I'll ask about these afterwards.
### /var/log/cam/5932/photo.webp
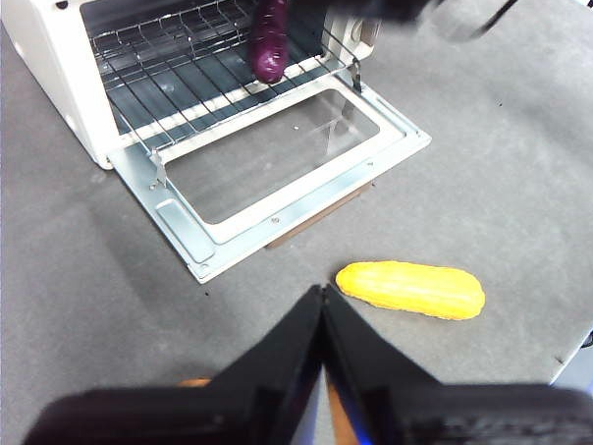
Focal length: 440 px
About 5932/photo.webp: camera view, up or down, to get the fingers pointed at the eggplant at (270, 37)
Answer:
up
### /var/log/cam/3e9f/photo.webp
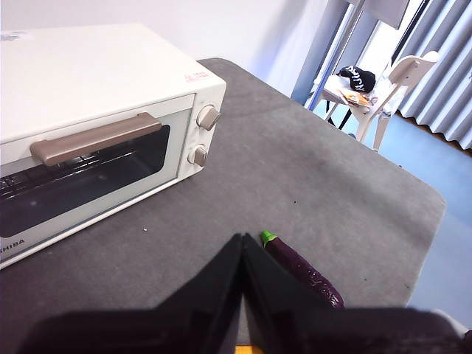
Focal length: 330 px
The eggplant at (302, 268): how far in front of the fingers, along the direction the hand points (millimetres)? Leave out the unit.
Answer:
310
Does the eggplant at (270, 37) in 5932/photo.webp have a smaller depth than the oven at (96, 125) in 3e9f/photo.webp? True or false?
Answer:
False
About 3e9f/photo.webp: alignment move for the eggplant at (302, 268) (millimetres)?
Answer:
89 to the right, 227 down
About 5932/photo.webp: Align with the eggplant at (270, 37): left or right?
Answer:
left
